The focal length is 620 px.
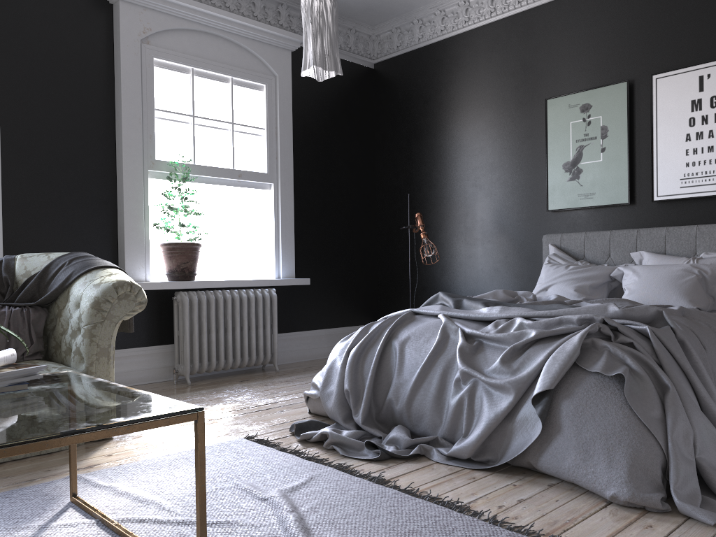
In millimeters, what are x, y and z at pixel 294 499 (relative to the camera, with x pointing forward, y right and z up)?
(2627, -268, -927)

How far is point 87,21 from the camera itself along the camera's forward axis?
5217 millimetres

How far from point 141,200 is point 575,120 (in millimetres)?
3975

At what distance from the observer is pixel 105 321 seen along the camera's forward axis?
364 cm

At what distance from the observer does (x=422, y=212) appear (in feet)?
23.3

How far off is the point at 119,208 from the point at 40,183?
64 cm

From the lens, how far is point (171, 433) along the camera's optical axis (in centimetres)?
378

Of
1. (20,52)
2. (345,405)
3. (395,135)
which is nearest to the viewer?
(345,405)

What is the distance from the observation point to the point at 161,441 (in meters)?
3.60

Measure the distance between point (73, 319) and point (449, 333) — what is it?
7.44ft

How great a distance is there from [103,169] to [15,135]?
2.32ft

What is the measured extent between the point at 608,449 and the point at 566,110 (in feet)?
13.2

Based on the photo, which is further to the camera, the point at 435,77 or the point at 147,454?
the point at 435,77

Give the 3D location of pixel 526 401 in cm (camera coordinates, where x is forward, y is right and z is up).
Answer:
(296, 80, -58)

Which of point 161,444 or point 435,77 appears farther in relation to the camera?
point 435,77

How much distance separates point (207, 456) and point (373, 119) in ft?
17.5

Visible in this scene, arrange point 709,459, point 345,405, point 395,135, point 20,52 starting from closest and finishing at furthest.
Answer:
point 709,459
point 345,405
point 20,52
point 395,135

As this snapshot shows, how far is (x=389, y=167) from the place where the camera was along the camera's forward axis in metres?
7.46

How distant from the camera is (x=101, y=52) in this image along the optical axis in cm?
530

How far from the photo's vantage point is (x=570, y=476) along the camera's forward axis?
2693 millimetres

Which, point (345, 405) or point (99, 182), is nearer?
point (345, 405)

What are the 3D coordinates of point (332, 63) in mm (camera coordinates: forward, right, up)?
(2749, -113, 965)

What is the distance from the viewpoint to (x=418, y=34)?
7025mm
